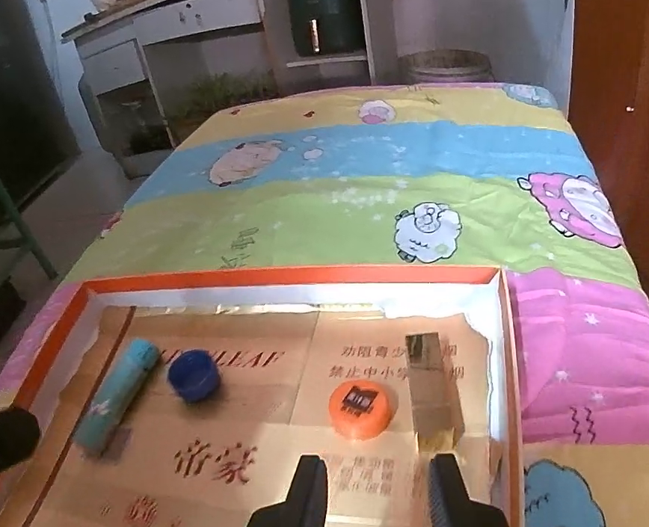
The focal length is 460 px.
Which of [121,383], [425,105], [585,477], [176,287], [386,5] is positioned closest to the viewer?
[585,477]

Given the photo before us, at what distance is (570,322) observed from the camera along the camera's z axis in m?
0.241

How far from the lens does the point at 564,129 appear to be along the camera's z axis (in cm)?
44.7

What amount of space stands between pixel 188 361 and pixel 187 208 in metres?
0.225

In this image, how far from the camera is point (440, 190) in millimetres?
372

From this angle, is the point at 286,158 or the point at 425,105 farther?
the point at 425,105

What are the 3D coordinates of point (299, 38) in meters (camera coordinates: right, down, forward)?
(-0.105, -0.786, 1.459)

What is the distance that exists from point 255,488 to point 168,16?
63.24 inches

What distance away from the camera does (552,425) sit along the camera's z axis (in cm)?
19.6

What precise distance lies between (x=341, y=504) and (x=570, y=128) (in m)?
0.465

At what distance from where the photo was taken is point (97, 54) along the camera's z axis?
153.1 cm

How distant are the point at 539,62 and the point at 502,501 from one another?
186.9 cm

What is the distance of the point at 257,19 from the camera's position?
134.9 cm

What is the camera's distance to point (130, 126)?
72.54 inches

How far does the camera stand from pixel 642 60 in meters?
0.422

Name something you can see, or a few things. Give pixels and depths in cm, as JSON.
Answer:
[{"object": "light-blue tube", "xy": [121, 397], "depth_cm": 25.4}, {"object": "gold rectangular block", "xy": [435, 389], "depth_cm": 20.5}, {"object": "orange round lid", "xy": [360, 410], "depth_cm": 21.0}, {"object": "green rack", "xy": [1, 193], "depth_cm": 123.1}, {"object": "blue bottle cap", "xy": [194, 376], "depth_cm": 24.9}]

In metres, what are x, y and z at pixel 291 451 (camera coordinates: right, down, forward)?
(-0.018, 0.092, 0.213)

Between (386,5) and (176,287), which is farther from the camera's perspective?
(386,5)
